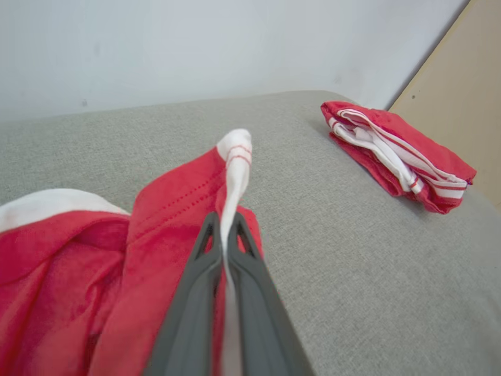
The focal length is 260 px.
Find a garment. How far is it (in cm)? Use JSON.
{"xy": [34, 295], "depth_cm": 11.8}
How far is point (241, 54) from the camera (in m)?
0.558
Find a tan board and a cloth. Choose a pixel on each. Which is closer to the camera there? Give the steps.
Tan board: pixel (475, 101), depth: about 94.7 cm
Cloth: pixel (417, 168), depth: about 28.4 cm
Depths: 28.4 < 94.7
Closer: cloth
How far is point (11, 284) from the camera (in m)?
0.116
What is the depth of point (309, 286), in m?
0.179
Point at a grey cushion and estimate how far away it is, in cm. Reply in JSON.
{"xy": [414, 286], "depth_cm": 21.1}
